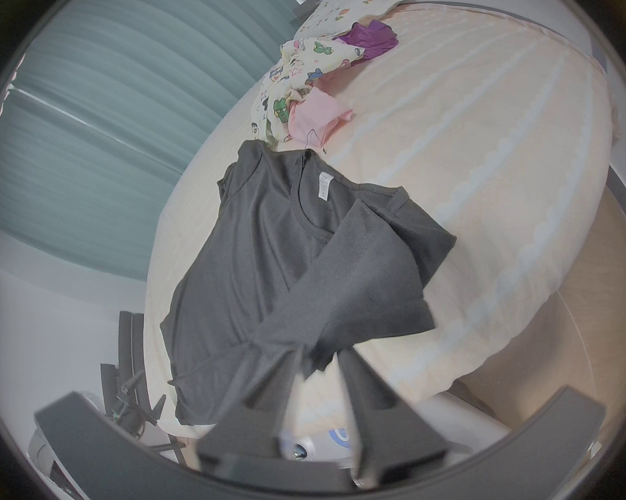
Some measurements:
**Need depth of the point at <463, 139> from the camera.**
Approximately 0.131 metres

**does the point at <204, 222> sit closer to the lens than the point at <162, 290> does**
Yes

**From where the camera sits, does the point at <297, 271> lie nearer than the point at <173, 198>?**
Yes

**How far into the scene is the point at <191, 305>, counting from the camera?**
Approximately 0.327 metres

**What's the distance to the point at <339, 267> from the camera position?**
Approximately 0.148 metres

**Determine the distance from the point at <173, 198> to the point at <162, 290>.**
Approximately 0.693 metres

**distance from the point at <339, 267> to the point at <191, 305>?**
Approximately 0.351 metres

